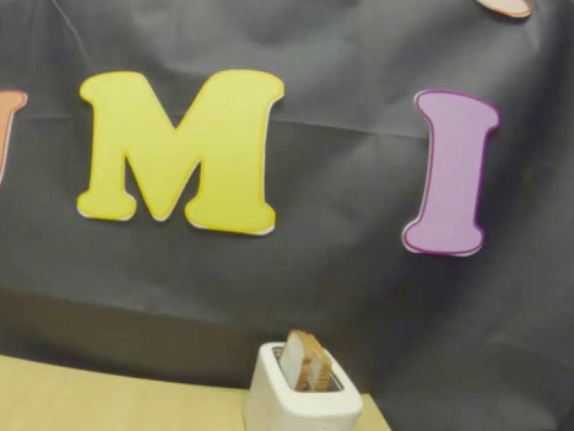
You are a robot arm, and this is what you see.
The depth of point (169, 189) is 0.644 m.
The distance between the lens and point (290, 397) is 0.443 m.
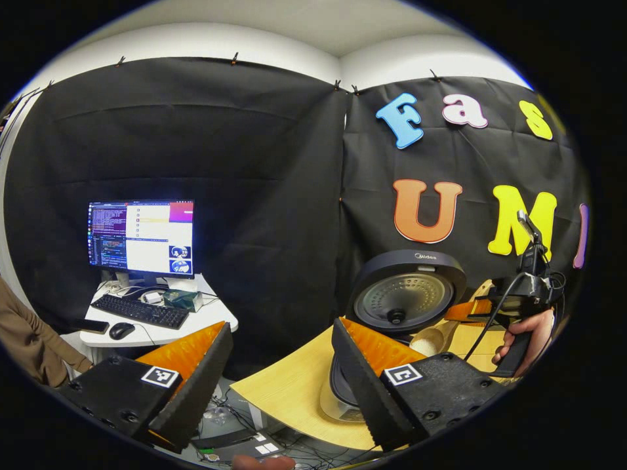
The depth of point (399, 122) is 0.852 m.
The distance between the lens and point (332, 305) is 1.138 m.
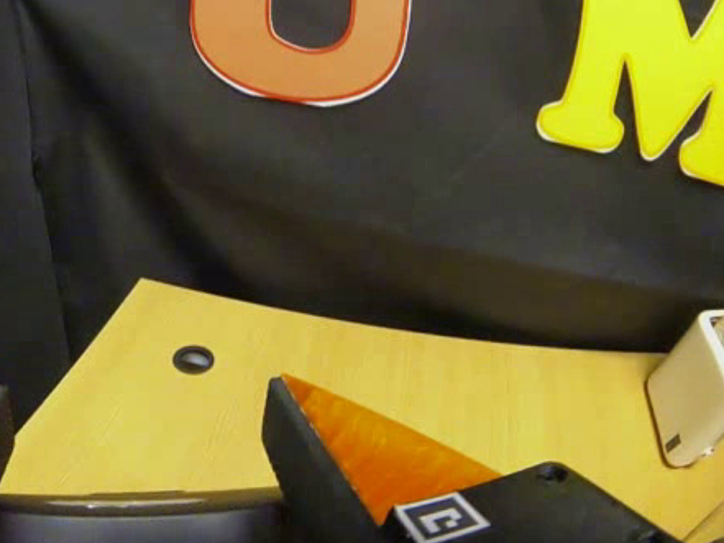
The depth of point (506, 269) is 0.638 m.
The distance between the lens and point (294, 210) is 0.638 m.
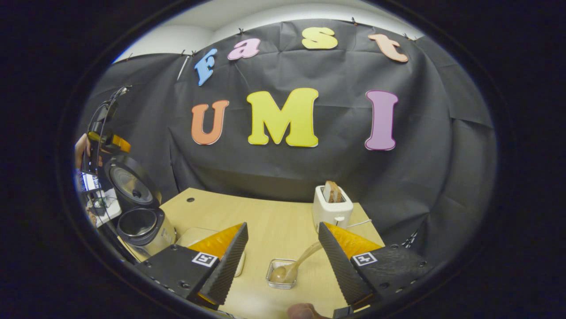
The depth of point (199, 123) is 0.798 m.
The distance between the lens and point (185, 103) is 0.801 m.
